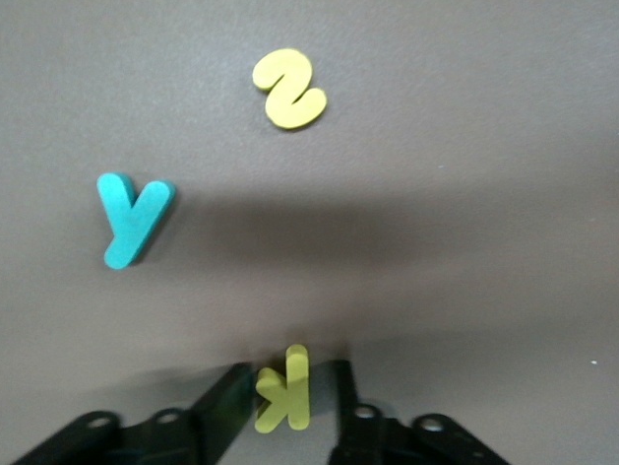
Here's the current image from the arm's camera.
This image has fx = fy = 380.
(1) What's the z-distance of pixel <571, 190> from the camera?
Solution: 14.7 cm
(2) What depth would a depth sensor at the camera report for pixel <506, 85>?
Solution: 13.8 cm
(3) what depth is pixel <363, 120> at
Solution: 13.6 cm
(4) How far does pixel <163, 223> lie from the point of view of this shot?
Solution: 13.6 cm
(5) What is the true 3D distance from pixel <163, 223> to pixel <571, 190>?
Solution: 15.5 cm
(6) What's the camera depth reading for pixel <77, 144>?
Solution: 12.9 cm
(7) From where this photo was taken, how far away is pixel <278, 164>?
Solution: 13.6 cm
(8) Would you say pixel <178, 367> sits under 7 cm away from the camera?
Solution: no
